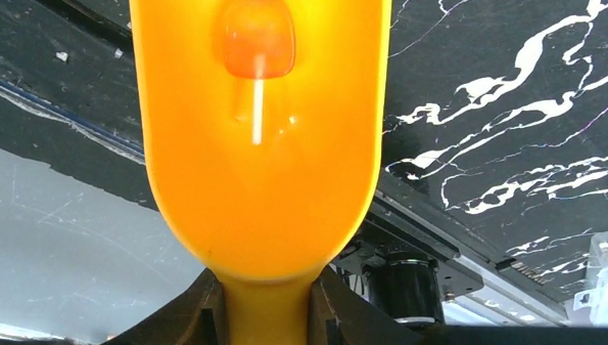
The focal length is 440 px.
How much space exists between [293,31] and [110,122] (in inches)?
7.22

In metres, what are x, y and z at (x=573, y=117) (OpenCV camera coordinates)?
(0.157, -0.032, 0.272)

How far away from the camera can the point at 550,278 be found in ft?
1.498

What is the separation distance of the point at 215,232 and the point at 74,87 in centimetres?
17.7

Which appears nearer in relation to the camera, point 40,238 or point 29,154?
point 29,154

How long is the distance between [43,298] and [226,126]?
0.468 m

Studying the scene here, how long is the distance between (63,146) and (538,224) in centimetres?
36.1

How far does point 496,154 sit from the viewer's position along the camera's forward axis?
297 millimetres

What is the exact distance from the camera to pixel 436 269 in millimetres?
421

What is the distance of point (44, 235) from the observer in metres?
0.363

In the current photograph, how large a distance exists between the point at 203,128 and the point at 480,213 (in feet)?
0.943

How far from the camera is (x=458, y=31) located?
0.730 ft

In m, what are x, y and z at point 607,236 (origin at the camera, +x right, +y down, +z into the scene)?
(0.251, 0.054, 0.379)

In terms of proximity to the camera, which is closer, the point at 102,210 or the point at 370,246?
the point at 102,210

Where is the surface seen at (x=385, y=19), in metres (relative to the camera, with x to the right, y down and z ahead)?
(0.019, -0.036, 0.110)

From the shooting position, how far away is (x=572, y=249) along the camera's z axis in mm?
405

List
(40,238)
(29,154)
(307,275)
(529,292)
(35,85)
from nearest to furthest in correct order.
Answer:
1. (307,275)
2. (35,85)
3. (29,154)
4. (40,238)
5. (529,292)

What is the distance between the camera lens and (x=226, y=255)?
11.2 cm

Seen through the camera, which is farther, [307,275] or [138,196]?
[138,196]

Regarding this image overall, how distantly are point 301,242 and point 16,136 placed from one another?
0.774ft

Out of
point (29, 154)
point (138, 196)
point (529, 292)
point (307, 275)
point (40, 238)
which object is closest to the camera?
point (307, 275)

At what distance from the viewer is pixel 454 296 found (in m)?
0.476

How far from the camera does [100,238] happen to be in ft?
1.204
